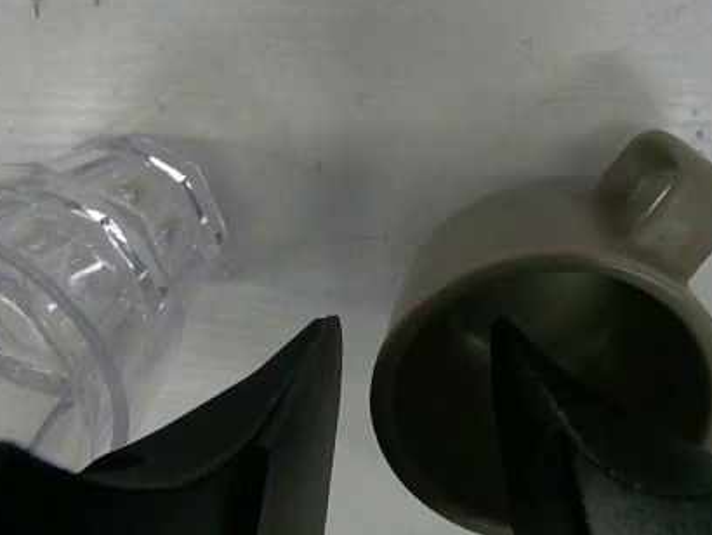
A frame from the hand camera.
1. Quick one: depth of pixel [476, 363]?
It's about 17.2cm away.
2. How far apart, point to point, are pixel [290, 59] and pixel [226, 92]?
About 1.8cm apart.
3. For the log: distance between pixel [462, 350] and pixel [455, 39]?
I'd say 7.5cm.
